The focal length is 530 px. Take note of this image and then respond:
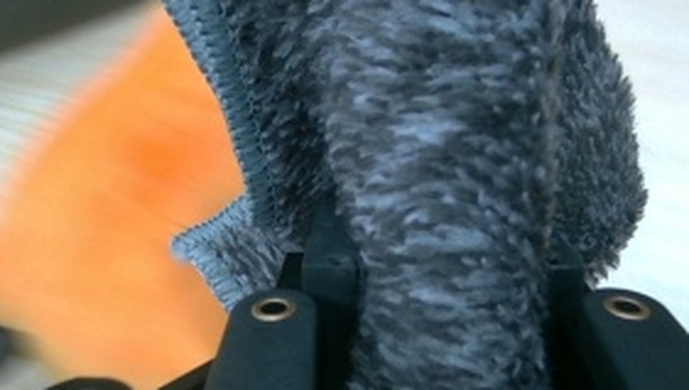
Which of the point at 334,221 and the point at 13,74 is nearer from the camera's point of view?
the point at 334,221

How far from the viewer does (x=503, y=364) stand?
0.069m

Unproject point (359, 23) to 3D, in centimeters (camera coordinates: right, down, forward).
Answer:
(0.2, -2.4, 7.4)

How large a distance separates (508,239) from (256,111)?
1.84 inches

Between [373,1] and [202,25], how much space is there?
2.8 centimetres

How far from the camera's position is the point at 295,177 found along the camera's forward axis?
9.8 centimetres

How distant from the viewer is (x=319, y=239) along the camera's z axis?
8.5 cm

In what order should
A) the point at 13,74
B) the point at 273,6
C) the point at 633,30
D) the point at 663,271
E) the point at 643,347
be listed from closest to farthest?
the point at 643,347
the point at 273,6
the point at 663,271
the point at 633,30
the point at 13,74

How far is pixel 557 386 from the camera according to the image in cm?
7.5

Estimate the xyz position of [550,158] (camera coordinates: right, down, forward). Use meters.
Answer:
(0.029, -0.005, 0.074)

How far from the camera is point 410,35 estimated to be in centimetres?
7.0

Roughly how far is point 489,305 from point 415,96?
29 mm

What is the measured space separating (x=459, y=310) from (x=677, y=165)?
0.198 m

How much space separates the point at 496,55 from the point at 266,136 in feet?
0.138

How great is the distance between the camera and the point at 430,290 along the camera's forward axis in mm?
71

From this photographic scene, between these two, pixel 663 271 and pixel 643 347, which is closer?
pixel 643 347

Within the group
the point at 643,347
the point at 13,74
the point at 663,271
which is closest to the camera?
the point at 643,347

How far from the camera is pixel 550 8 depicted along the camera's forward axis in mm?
70

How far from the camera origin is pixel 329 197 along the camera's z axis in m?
0.098

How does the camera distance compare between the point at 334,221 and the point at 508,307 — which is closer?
the point at 508,307

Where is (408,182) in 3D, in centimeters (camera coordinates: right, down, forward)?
(0.9, -0.2, 7.2)

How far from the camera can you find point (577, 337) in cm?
7.1
